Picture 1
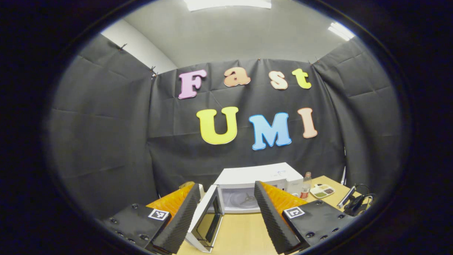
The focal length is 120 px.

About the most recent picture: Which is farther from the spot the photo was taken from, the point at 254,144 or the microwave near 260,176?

The point at 254,144.

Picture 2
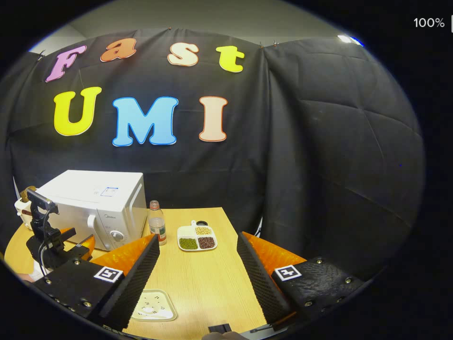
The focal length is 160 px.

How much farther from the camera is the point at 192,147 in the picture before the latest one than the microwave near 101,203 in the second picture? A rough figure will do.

596 mm.

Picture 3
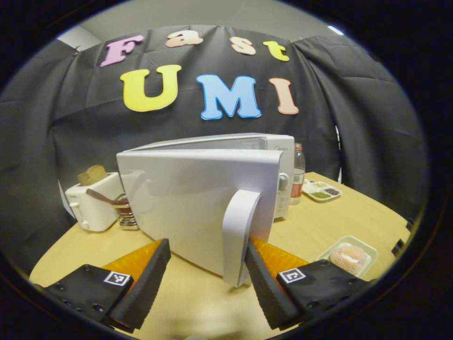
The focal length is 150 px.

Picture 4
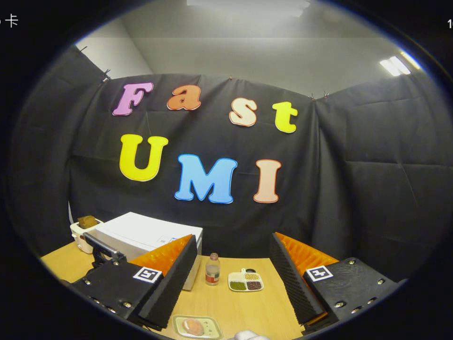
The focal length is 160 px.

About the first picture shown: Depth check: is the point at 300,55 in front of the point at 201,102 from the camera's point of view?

Nope.

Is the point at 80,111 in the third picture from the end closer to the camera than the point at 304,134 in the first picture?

Yep.

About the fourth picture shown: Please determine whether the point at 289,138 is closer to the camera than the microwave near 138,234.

Nope.

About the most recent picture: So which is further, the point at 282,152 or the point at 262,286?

The point at 282,152.

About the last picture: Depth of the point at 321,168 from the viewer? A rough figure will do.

862 mm.

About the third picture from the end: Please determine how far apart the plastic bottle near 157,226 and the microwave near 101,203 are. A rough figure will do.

217 mm.

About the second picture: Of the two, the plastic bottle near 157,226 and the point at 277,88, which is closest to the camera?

The plastic bottle near 157,226.

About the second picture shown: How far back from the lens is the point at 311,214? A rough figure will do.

679 mm.

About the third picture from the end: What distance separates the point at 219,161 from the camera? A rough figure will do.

926 mm.

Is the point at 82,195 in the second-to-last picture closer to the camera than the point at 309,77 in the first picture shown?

Yep.

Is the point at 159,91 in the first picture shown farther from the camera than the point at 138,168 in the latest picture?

Yep.

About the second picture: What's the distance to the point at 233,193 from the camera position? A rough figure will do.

1017 mm.

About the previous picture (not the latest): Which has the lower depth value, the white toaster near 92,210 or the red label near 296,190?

The white toaster.

